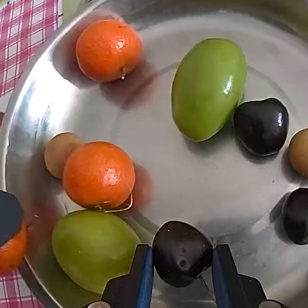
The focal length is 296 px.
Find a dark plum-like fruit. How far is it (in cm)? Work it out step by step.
Location: (181, 254)
Endpoints: (157, 231), (200, 274)
Span in pixels = √((200 - 157)² + (274 - 231)²) = 61 px
Actual span ≈ 2.6 cm
Depth = focal length · actual span / span in pixels = 296 · 2.6 / 61 = 12.6 cm
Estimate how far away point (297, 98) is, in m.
0.160
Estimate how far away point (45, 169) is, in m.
0.169
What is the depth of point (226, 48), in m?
0.139
